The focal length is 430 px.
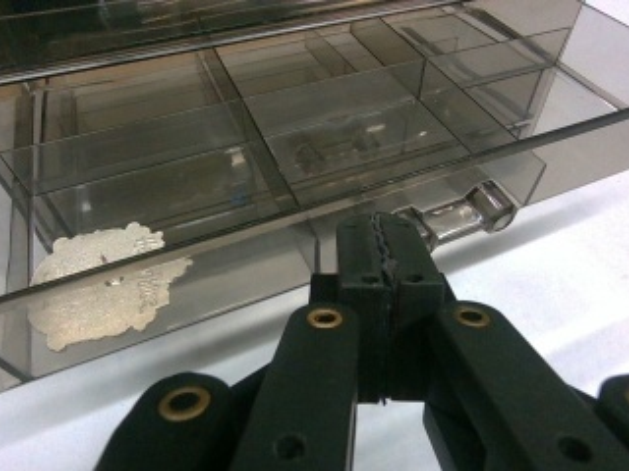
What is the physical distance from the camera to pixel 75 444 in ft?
0.51

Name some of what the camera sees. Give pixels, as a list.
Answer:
- clear handle [472,209]

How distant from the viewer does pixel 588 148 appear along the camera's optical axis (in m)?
0.12

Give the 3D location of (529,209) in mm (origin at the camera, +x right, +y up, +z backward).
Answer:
(118, 15, -228)

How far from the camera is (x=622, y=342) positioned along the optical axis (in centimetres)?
17.3

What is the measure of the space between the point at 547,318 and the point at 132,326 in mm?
166

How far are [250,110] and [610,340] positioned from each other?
0.17 m

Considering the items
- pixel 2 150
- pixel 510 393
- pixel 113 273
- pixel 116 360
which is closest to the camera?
pixel 510 393

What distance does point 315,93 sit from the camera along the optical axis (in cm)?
16.3

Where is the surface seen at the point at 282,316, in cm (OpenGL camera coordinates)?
(-1.4, -3.6, -18.8)

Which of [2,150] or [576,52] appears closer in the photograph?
[2,150]

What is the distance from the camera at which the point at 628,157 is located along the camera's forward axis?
0.457 feet

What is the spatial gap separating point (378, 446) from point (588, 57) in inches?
7.11

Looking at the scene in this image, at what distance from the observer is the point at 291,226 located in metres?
0.09

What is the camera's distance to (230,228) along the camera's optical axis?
9.4 centimetres

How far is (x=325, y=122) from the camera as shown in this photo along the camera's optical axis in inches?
6.78

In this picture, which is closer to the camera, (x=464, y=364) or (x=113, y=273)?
(x=464, y=364)

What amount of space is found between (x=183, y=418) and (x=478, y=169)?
0.09m
